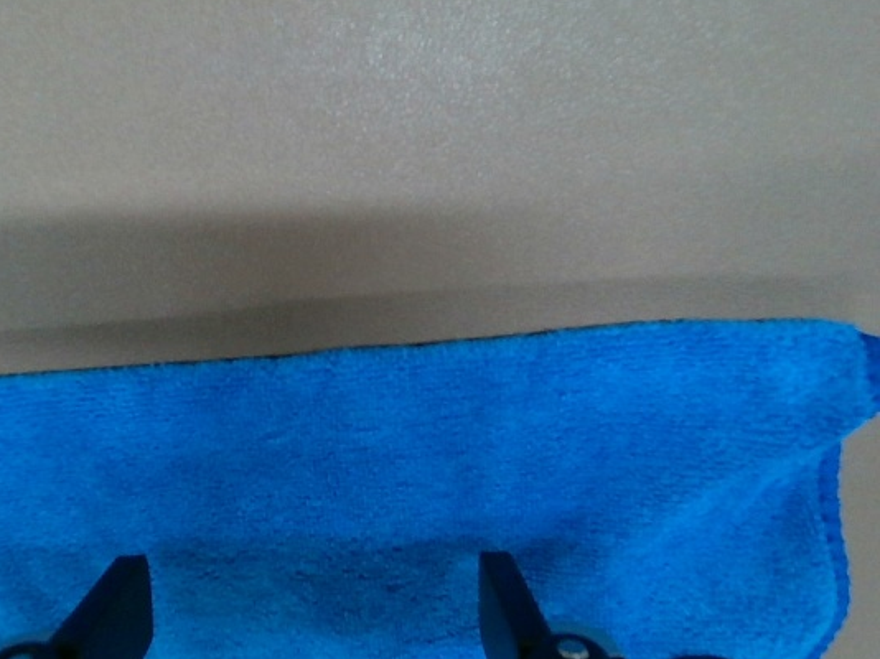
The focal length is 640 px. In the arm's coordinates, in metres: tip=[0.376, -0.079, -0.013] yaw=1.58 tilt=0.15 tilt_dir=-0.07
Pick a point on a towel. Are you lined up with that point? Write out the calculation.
Towel: pixel (353, 472)
Going straight down, the gripper lands at: (314, 572)
Error right in the picture ≈ 0.010 m
Error up in the picture ≈ 0.034 m
Picture right, in the arm's axes = (cos(yaw), sin(yaw)) = (cos(1.58), sin(1.58)) = (-0.009, 1.000)
Picture up, in the arm's axes = (-sin(yaw), cos(yaw)) = (-1.000, -0.009)
Move = error right * picture right + error up * picture up = 0.010 * (-0.009, 1.000) + 0.034 * (-1.000, -0.009) = (-0.034, 0.010) m
Goal = tip + move = (0.376, -0.079) + (-0.034, 0.010) = (0.342, -0.069) m
Distance to move = sqrt((-0.034)^2 + 0.010^2) = 0.035 m
Lined up (within 0.02 m)? 0.035 >= 0.02, so no
